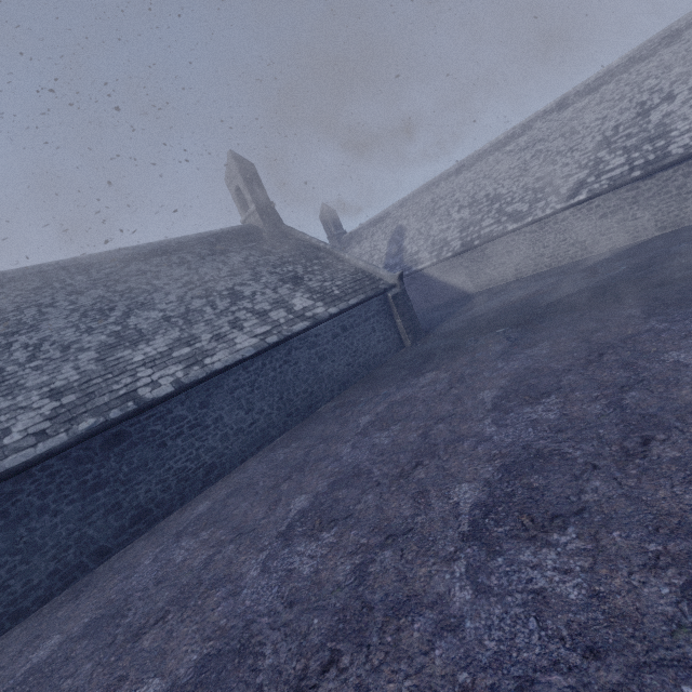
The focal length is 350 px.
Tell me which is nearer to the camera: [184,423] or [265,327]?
[184,423]

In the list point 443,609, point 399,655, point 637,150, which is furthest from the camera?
point 637,150

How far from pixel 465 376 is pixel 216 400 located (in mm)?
7192

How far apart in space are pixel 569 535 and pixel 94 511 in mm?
9490

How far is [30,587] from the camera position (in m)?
7.19

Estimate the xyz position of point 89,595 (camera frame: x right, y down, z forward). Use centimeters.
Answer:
(-511, 496, 689)

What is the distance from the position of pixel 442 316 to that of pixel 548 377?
12.7 m

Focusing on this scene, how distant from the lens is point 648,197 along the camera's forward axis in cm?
1589

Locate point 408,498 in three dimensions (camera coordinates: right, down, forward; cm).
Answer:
(99, 245, 553)

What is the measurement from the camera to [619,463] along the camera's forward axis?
14.5 feet

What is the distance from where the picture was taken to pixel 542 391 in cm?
695

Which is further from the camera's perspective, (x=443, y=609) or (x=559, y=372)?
(x=559, y=372)

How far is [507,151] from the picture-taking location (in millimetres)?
23297

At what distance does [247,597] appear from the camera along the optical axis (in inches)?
195

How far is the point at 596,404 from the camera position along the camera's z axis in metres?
5.79

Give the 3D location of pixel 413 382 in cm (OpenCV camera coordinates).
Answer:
(213, 114, 1089)

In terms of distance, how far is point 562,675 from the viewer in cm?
269

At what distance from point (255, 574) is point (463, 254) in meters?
21.8

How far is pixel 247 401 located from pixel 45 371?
5.29m

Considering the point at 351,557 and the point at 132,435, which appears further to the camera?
the point at 132,435

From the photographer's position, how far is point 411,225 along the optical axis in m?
28.1

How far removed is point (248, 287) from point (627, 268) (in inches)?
573

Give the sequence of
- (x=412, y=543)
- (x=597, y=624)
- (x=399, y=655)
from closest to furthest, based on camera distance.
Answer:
1. (x=597, y=624)
2. (x=399, y=655)
3. (x=412, y=543)
